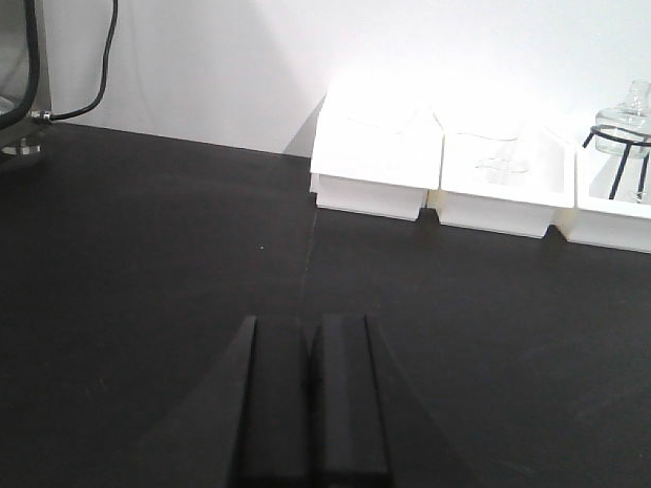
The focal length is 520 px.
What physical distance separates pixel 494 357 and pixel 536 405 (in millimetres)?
53

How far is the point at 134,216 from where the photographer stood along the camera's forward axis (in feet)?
1.888

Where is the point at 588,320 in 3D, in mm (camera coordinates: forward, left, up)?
(504, -247, -72)

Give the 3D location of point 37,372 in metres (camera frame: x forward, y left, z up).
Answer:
(0.351, 0.194, -0.086)

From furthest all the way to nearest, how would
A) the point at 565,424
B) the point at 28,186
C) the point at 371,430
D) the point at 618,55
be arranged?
the point at 618,55, the point at 28,186, the point at 565,424, the point at 371,430

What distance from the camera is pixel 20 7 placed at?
0.639 metres

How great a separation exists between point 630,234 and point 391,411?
678mm

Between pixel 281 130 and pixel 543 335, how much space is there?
1.714ft

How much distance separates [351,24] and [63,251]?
51.4cm

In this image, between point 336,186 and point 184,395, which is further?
point 336,186

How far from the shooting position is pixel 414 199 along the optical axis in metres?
0.649

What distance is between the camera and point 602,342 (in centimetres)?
47.3

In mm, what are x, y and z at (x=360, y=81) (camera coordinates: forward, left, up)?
(796, -54, 252)

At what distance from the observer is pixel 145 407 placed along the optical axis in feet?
1.103

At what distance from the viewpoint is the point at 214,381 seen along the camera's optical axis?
91mm

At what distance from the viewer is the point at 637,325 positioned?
1.667ft

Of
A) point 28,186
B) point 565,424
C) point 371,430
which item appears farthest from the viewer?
point 28,186

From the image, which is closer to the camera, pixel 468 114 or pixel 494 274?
pixel 494 274

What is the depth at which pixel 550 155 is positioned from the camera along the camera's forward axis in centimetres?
67.7

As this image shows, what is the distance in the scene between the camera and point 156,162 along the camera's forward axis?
73.7 centimetres

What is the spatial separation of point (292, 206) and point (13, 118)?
36.6cm

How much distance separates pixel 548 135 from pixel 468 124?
127 millimetres

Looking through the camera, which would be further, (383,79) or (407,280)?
(383,79)
